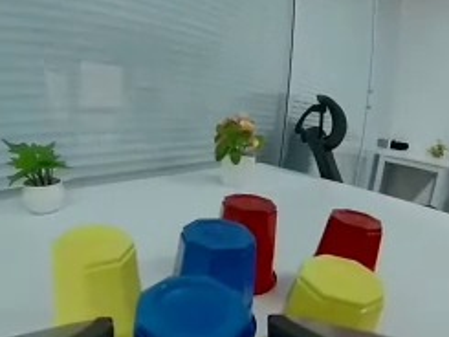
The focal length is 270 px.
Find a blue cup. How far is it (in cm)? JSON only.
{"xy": [213, 248], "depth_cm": 15.8}
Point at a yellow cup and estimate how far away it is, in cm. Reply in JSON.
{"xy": [94, 260], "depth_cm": 13.7}
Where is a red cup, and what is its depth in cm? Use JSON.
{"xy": [350, 235], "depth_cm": 20.6}
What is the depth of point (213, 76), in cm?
67.2
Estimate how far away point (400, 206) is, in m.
0.528
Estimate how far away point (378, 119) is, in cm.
190.8
